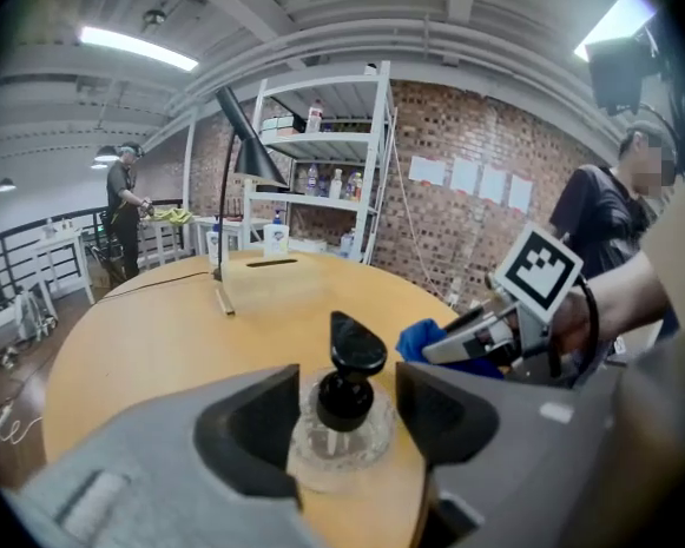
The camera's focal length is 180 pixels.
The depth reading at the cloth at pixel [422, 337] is 20 cm.
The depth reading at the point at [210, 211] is 216 cm.
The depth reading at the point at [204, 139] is 189 cm.
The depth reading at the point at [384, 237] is 155 cm.
